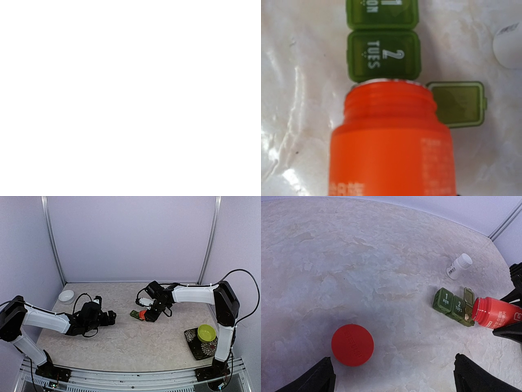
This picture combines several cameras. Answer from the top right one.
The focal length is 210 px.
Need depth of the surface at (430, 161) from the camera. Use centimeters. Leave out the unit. 6.4
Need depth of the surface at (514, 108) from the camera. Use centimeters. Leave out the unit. 15.1
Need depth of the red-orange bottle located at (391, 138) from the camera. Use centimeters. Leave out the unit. 6.3
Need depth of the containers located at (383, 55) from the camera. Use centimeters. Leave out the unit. 11.3
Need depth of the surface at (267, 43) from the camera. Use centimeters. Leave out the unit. 12.7
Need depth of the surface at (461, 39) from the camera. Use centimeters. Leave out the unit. 14.2
